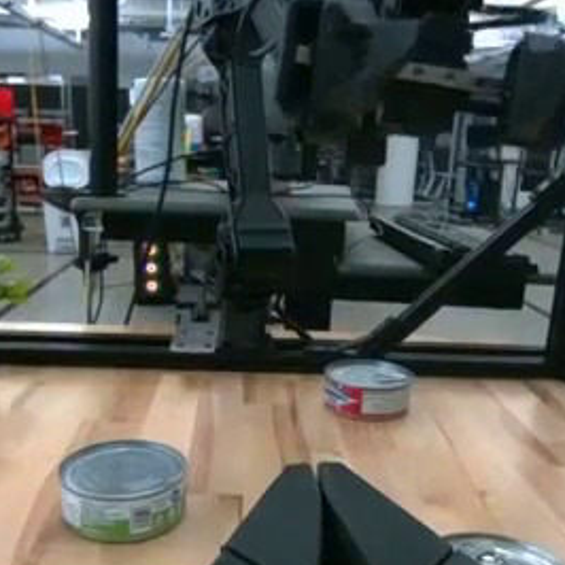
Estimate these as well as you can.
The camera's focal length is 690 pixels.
Does the small can @ (368,385) fit in 35 mm of space side to side? Answer yes or no. No.
Checking: how far is the small can @ (368,385) from my camera right now in mm? No need to be exact. Digits only. 638
